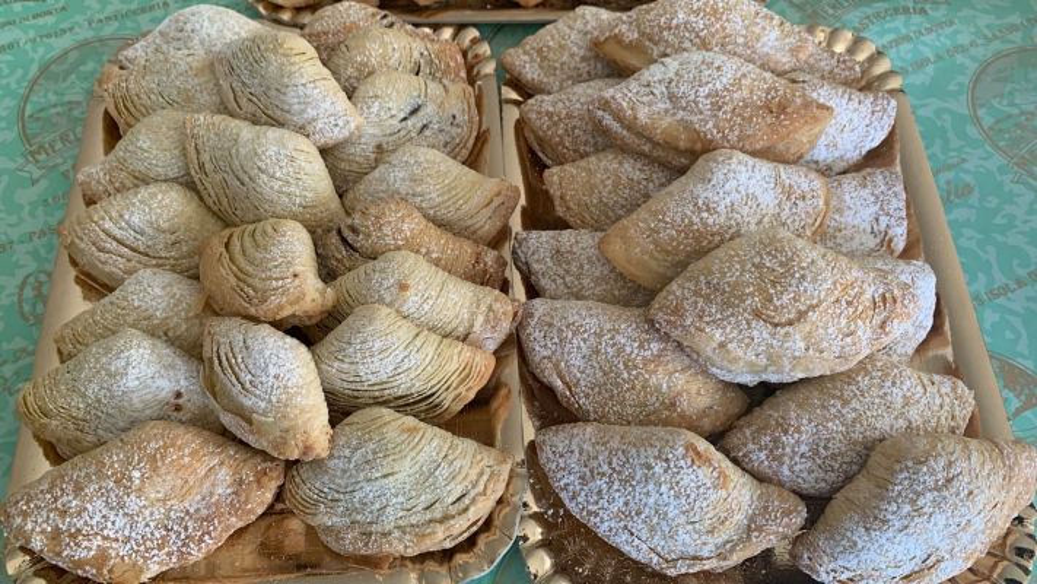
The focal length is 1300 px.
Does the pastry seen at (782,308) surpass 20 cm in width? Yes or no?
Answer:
no
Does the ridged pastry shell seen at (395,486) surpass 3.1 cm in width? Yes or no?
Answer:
yes
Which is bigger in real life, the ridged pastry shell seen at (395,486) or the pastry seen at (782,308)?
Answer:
the pastry
